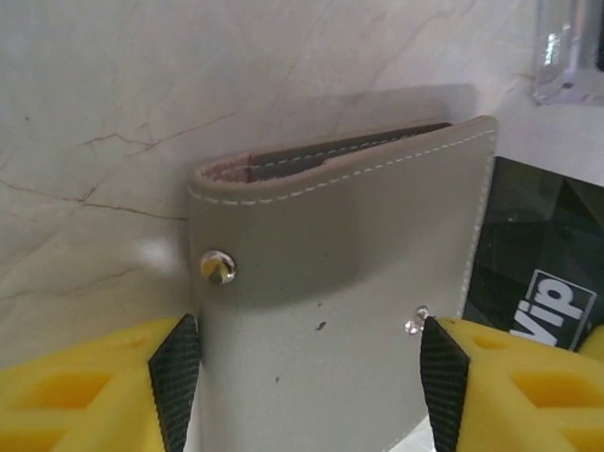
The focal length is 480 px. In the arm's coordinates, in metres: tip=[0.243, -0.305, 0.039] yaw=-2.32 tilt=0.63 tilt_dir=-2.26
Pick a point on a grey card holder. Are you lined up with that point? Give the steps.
Grey card holder: at (346, 233)
Going straight down, the gripper lands at: (294, 327)
Gap right in the image ≈ 0.013 m
Gap up in the image ≈ 0.017 m
Image right, in the arm's axes = (cos(yaw), sin(yaw)) = (cos(-2.32), sin(-2.32)) = (-0.681, -0.732)
Image up, in the arm's axes = (-sin(yaw), cos(yaw)) = (0.732, -0.681)
Move = gap right * image right + gap up * image up = 0.013 * (-0.681, -0.732) + 0.017 * (0.732, -0.681) = (0.004, -0.021) m
Goal = tip + move = (0.243, -0.305) + (0.004, -0.021) = (0.247, -0.326) m
Length of the move = sqrt(0.004^2 + (-0.021)^2) = 0.021 m
Lined up (within 0.02 m)? 0.021 >= 0.02, so no
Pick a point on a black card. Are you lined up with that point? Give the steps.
Black card: at (575, 257)
Going straight down, the gripper lands at: (294, 327)
Gap right in the image ≈ 0.074 m
Gap up in the image ≈ -0.003 m
Image right, in the arm's axes = (cos(yaw), sin(yaw)) = (cos(-2.32), sin(-2.32)) = (-0.681, -0.732)
Image up, in the arm's axes = (-sin(yaw), cos(yaw)) = (0.732, -0.681)
Move = gap right * image right + gap up * image up = 0.074 * (-0.681, -0.732) + (-0.003) * (0.732, -0.681) = (-0.053, -0.052) m
Goal = tip + move = (0.243, -0.305) + (-0.053, -0.052) = (0.190, -0.357) m
Length of the move = sqrt((-0.053)^2 + (-0.052)^2) = 0.074 m
Lined up (within 0.02 m)? 0.074 >= 0.02, so no
